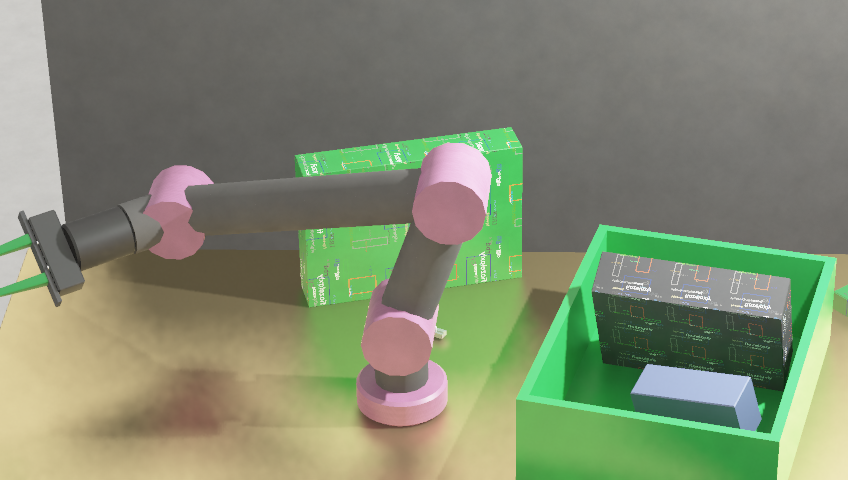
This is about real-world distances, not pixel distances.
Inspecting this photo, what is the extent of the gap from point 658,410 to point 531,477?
0.545 feet

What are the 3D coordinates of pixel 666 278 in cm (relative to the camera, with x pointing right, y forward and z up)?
(28.7, 284.6, -4.6)

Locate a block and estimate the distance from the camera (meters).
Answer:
(697,397), 2.707 meters

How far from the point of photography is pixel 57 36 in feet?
11.18

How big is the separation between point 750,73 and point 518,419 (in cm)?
86.5

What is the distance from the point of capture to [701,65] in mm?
3386

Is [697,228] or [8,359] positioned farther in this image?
[697,228]

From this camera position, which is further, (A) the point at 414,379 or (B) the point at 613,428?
(A) the point at 414,379

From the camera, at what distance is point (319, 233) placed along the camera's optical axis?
305.9cm

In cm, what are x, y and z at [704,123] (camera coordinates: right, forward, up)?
(40.0, 343.4, 16.6)

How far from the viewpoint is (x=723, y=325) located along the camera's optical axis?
9.305ft

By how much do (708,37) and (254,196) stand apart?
0.80 meters

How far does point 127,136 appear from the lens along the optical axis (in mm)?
3486

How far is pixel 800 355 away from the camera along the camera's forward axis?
278.5 cm

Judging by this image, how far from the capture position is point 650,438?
269.1 centimetres

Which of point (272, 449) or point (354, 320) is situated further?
point (354, 320)

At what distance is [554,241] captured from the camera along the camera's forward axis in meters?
3.55

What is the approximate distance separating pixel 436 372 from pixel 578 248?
68.4 cm
